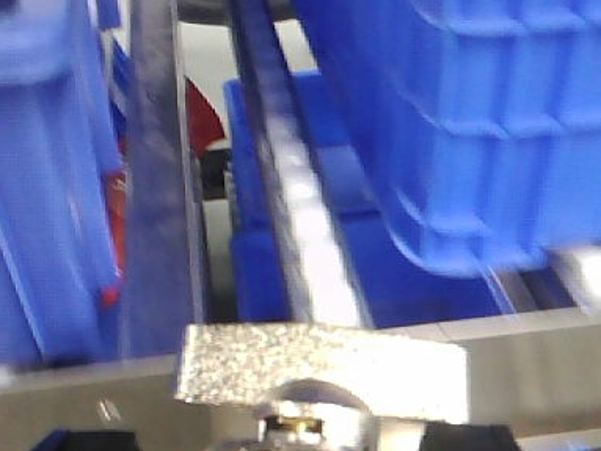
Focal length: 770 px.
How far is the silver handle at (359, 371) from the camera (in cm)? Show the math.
Physical size ~ 7.4 cm
Opposite edges: (181, 358), (466, 380)
Size in pixels = sqrt((466 - 181)**2 + (380 - 358)**2) = 286 px
Depth = focal length * physical size / size in pixels = 770 * 7.4 / 286 = 19.9 cm
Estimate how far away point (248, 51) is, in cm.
63.6
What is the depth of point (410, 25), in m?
0.368
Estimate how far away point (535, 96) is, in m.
0.360
